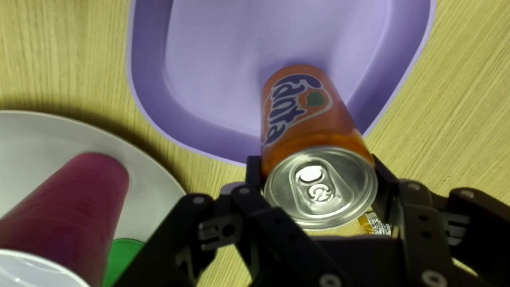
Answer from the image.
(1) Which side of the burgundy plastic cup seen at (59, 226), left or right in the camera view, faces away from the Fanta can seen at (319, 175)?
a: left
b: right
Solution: a
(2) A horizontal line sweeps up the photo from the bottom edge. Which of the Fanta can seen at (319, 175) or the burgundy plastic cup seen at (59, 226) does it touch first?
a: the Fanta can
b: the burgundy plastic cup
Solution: b
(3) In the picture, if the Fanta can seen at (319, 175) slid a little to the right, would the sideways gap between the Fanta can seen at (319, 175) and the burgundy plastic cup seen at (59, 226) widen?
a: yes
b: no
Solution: a
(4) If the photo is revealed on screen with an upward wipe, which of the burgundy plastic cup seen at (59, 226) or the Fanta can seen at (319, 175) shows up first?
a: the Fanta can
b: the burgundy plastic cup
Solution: b
